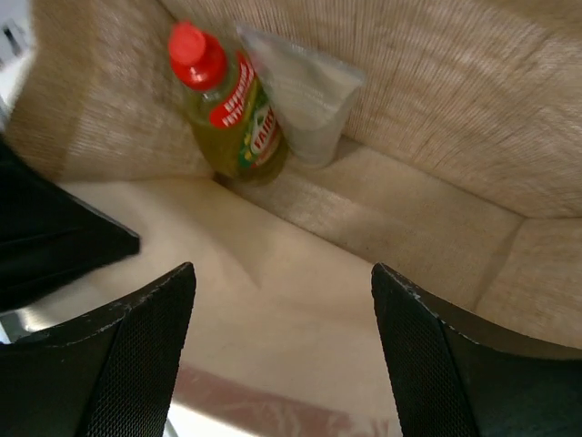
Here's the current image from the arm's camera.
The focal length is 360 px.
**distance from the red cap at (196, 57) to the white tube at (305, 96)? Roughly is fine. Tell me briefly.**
About 3 inches, straight-line.

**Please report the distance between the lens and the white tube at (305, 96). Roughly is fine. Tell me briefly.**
About 9 inches from the camera.

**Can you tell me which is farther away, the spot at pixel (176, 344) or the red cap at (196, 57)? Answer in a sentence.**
The red cap at (196, 57) is further away.

